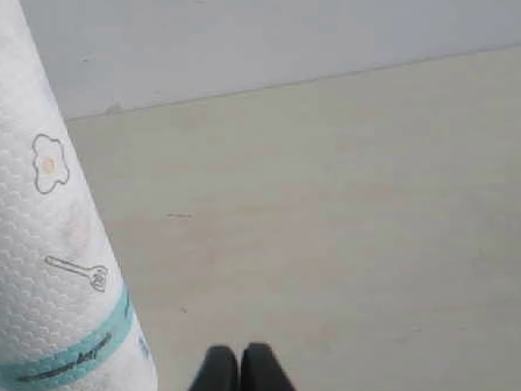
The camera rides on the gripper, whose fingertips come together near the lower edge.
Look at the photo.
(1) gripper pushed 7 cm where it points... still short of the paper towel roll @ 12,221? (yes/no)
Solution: Yes.
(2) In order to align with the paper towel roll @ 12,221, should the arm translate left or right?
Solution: Left.
